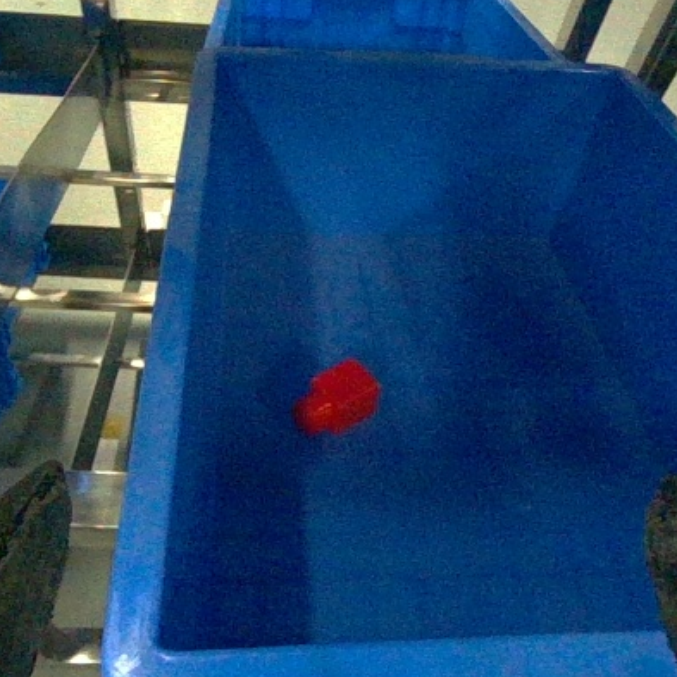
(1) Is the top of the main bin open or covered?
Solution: Open
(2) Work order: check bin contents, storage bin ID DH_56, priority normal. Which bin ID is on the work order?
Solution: DH_56
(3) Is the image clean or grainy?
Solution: It's grainy, with visible noise across the dark areas and a slightly soft look.
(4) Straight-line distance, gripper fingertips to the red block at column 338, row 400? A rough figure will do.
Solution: About 36 cm.
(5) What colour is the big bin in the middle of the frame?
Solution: Blue
